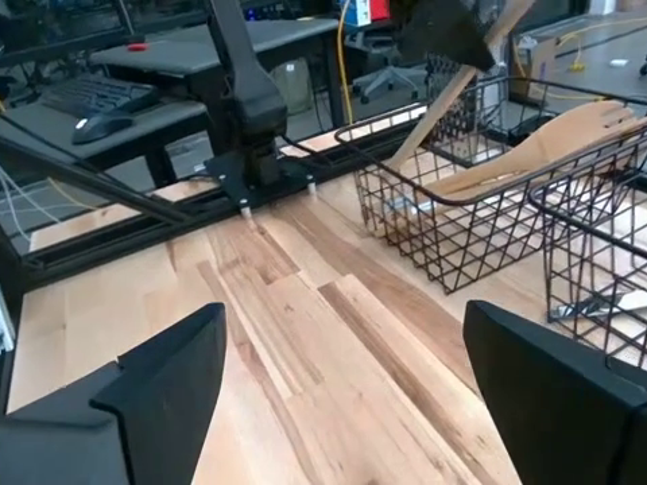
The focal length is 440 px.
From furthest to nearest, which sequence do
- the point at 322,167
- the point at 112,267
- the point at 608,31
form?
the point at 608,31, the point at 322,167, the point at 112,267

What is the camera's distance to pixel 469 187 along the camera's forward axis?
20.59 inches

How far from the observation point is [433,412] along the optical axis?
343mm

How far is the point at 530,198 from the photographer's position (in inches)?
13.45

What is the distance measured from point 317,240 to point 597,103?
13.60 inches

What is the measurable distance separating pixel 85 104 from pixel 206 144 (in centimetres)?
33.6

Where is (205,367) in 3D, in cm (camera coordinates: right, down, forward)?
(-2.4, 2.5, 8.8)

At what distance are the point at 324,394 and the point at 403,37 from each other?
293mm

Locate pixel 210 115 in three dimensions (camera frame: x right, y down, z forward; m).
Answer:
(-0.261, -0.295, 1.007)

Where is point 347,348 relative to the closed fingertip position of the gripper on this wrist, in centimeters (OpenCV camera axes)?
(1.4, 8.1, 30.3)

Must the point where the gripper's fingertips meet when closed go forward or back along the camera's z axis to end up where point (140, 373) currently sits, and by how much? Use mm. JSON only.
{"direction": "back", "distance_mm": 41}

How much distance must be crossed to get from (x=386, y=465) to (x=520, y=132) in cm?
57.1

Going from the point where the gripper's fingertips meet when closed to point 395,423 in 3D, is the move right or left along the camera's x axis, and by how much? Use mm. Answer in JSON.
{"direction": "right", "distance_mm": 48}

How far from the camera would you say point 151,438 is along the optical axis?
0.216ft

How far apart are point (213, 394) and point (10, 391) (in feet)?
1.496

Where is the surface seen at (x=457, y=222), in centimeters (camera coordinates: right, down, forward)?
(16.8, -2.5, 55.4)

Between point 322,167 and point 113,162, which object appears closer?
point 322,167

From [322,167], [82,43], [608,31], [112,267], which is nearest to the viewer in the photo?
[112,267]

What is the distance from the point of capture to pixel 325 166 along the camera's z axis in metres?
0.723

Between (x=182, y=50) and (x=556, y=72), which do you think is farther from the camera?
(x=556, y=72)

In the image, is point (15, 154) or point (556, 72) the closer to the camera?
point (15, 154)

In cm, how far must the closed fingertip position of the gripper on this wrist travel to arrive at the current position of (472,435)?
26.7

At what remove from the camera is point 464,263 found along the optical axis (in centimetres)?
48.8

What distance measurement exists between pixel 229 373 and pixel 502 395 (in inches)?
13.79

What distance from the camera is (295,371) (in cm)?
39.7

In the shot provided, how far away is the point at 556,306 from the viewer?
16.33 inches

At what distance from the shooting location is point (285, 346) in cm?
42.3
